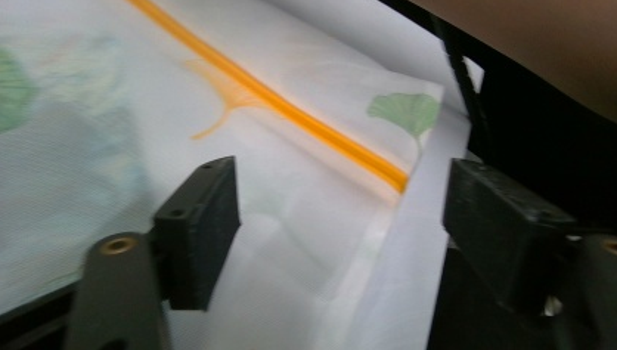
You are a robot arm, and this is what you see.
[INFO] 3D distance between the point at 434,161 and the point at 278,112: 0.102 metres.
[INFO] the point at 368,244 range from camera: 0.145 metres.
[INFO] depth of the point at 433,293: 0.143 metres.
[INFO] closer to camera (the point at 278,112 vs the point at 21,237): The point at 21,237.
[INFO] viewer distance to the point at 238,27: 0.204 metres.
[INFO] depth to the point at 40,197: 0.104 metres.
